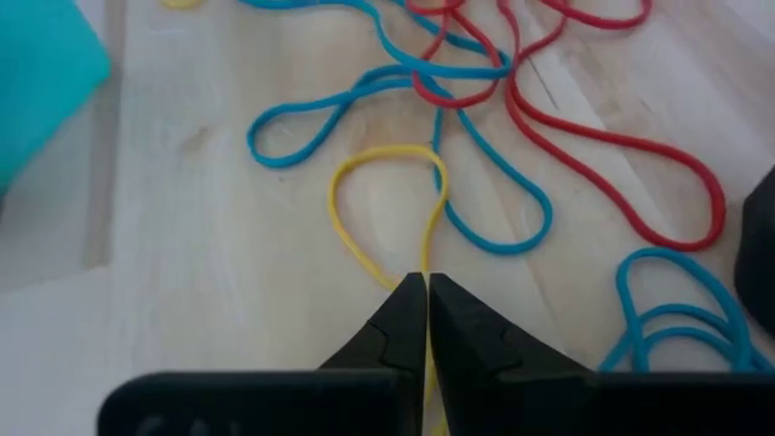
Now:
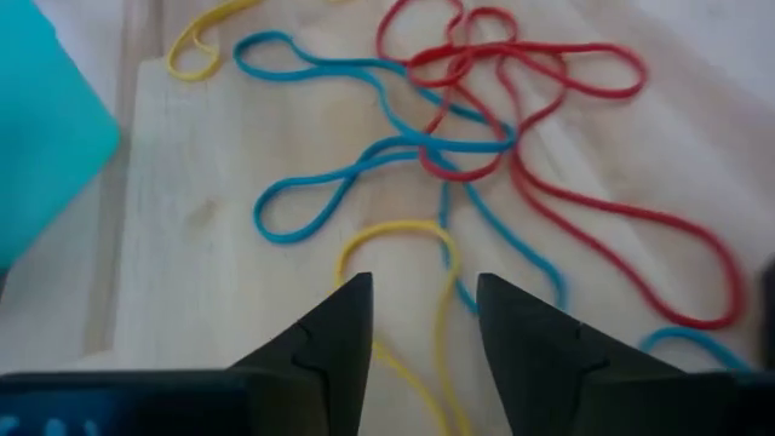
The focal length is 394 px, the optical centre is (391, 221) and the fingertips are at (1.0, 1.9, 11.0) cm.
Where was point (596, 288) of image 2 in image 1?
[582, 213]
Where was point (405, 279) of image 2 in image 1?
[396, 201]
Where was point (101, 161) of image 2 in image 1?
[92, 89]
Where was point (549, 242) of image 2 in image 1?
[539, 169]
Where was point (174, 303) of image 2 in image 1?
[169, 225]
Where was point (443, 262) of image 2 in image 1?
[434, 185]
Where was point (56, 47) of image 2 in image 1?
out of view
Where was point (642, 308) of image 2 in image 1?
[624, 230]
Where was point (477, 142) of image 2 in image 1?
[472, 69]
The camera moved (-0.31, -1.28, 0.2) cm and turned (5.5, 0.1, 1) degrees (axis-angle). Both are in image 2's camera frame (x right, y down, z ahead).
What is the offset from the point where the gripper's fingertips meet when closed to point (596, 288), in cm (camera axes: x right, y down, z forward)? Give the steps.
Match in image 1: (582, 213)
Lens distortion: small
With the camera's turn undone = (582, 213) rotated by (-5.5, -0.1, -1) degrees = (582, 248)
Shift in y = 248 - 288 = -40 px
Pixels from centre = 248 - 221 = 27 px
Depth = (focal length * move down - pixels from centre * move ahead) / shift = (394 * (-1.28) - 27 * 0.2) / (-40) = (-504.32 - 5.4) / (-40) = -509.72 / (-40) = 12.7 cm
Right of the camera = (x - centre x) * depth / focal length = (596 - 391) * 12.7 / 394 = 6.6 cm
Down from the camera = (y - centre y) * depth / focal length = (288 - 221) * 12.7 / 394 = 2.2 cm
Offset = (right, down, depth) - fingertips = (6.6, 2.2, 12.7) - (1.0, 1.9, 11.0) = (5.6, 0.3, 1.7) cm
Between the fingers? no
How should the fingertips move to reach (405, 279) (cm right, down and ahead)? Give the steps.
Match in image 1: (396, 201)
Lens distortion: small
With the camera's turn undone = (396, 201) rotated by (-5.5, -0.1, -1) degrees = (395, 239)
Shift in y = 239 - 279 = -40 px
Pixels from centre = 239 - 221 = 18 px
Depth = (focal length * move down - pixels from centre * move ahead) / shift = (394 * (-1.28) - 18 * 0.2) / (-40) = (-504.32 - 3.6) / (-40) = -507.92 / (-40) = 12.7 cm
Right of the camera = (x - centre x) * depth / focal length = (405 - 391) * 12.7 / 394 = 0.5 cm
Down from the camera = (y - centre y) * depth / focal length = (279 - 221) * 12.7 / 394 = 1.9 cm
Offset = (right, down, depth) - fingertips = (0.5, 1.9, 12.7) - (1.0, 1.9, 11.0) = (-0.5, 0.0, 1.7) cm
Between the fingers? no
